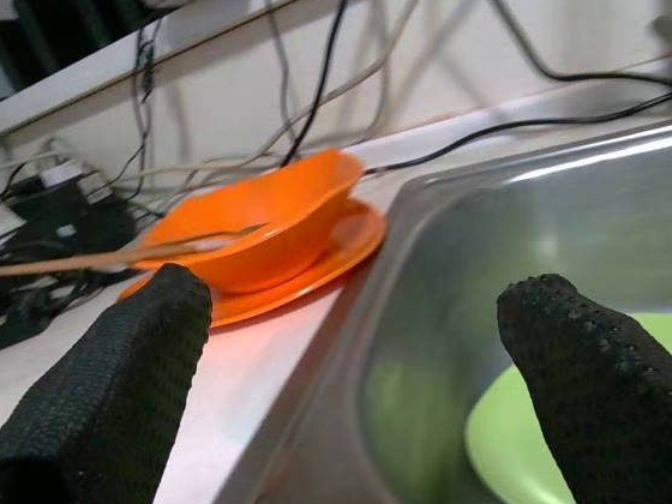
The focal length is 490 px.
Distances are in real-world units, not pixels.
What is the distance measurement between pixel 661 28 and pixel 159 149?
0.569 m

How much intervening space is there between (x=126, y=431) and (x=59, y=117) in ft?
2.545

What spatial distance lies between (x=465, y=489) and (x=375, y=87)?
39.3 centimetres

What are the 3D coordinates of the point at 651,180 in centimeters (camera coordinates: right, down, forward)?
(24.4, -5.5, 37.4)

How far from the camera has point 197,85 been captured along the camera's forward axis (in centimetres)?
59.0

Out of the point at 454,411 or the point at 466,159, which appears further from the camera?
the point at 466,159

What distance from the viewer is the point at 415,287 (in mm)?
340

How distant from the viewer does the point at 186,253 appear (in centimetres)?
32.5

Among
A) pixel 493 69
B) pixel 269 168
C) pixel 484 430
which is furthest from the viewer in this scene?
pixel 269 168

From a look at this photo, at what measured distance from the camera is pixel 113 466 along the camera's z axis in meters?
0.061

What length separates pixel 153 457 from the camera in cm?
7.1

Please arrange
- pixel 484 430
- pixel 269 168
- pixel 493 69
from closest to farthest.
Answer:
pixel 484 430, pixel 493 69, pixel 269 168

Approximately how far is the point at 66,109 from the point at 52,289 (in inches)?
11.73

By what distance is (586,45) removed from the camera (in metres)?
0.442

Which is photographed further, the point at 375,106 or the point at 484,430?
the point at 375,106

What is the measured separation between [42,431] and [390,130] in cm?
51.8

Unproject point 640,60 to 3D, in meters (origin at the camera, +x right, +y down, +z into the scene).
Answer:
(0.275, -0.173, 0.436)

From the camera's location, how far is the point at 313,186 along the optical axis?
1.398ft

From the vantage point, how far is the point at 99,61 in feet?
1.940

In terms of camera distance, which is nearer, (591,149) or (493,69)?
(591,149)

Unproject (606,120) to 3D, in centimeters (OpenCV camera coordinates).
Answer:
(24.5, -11.9, 43.6)

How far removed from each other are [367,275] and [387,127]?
26.4cm

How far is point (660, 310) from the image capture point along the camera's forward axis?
407 mm
